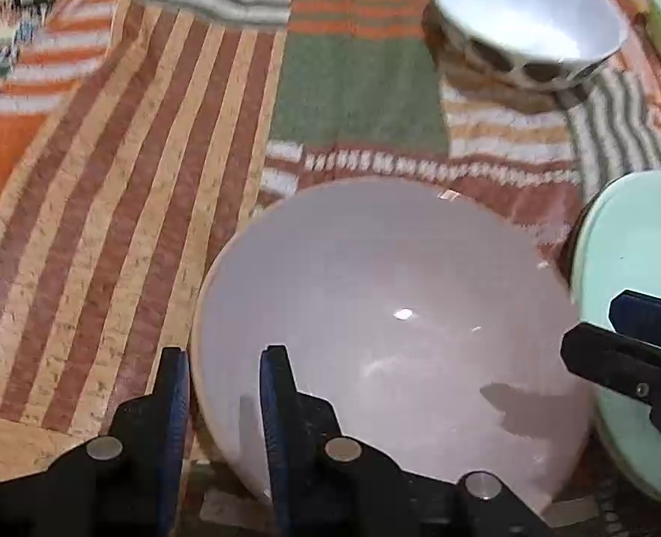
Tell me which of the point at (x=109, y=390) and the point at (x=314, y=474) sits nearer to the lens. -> point at (x=314, y=474)
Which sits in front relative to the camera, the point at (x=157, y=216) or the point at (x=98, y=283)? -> point at (x=98, y=283)
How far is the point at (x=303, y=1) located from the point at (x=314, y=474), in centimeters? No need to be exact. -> 33
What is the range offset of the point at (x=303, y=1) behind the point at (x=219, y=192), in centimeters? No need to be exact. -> 7
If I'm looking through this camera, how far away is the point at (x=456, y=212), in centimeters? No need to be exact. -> 17
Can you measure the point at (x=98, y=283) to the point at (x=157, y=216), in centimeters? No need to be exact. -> 5
